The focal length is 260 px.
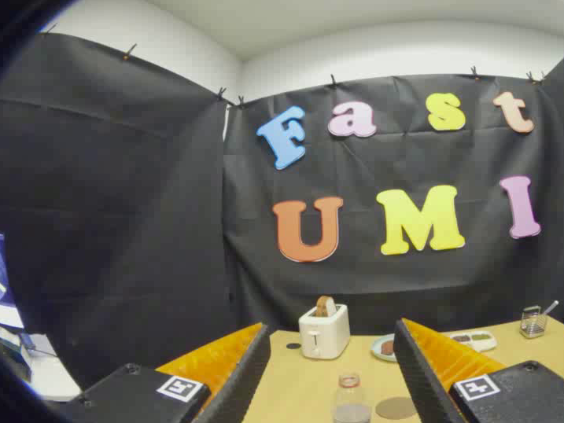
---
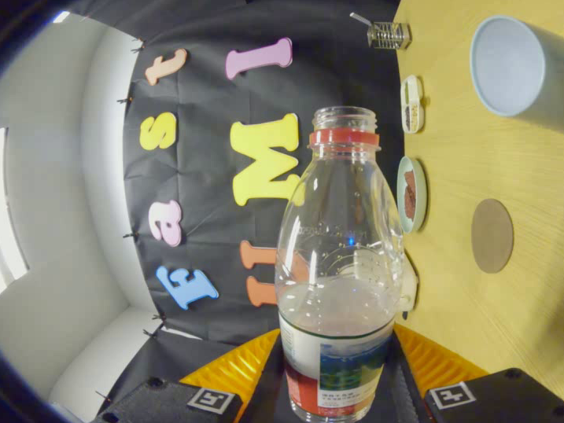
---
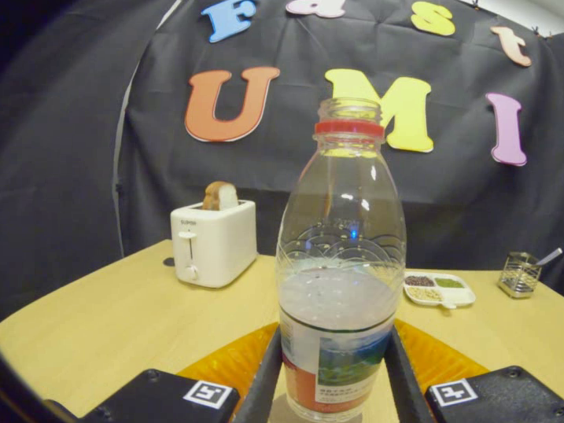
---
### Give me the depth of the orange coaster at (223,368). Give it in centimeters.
9.1 cm

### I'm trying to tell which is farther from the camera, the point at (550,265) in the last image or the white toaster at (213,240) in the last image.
The point at (550,265) in the last image

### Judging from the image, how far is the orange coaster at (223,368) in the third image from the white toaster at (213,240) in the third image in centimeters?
37.3 cm

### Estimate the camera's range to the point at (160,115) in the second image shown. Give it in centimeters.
115.1 cm

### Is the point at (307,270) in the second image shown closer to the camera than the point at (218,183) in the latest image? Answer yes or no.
Yes

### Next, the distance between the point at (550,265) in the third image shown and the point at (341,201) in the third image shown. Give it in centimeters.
110.6 cm

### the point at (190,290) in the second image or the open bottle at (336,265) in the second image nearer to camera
The open bottle at (336,265) in the second image

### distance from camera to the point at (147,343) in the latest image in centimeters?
28.2 cm

